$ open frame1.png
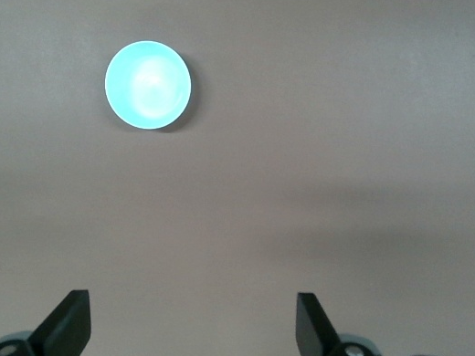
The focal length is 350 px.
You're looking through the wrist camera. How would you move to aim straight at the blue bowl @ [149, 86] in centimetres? left: 9.0, then up: 14.5
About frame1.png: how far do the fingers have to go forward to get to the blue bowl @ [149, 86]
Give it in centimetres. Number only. 38.2
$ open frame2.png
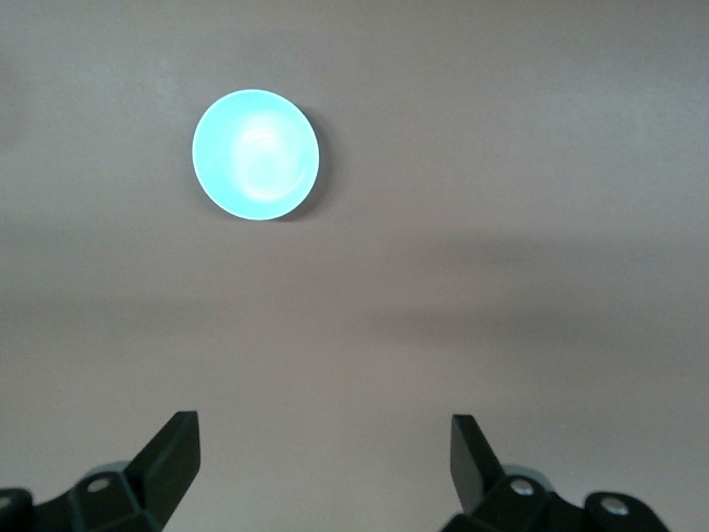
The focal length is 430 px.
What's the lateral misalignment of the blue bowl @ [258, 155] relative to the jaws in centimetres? left: 8.7
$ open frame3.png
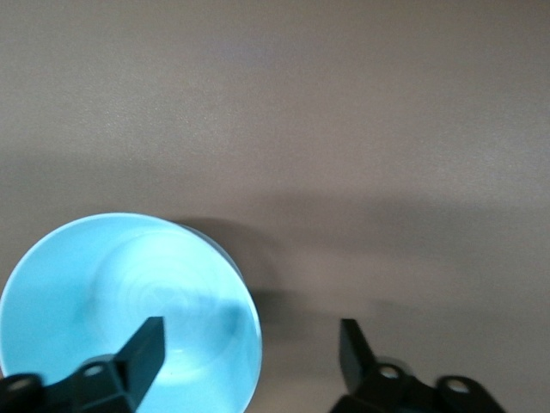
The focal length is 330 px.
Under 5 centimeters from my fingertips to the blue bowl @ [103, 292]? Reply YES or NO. NO
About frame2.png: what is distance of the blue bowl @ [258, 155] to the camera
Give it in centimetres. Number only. 43.8
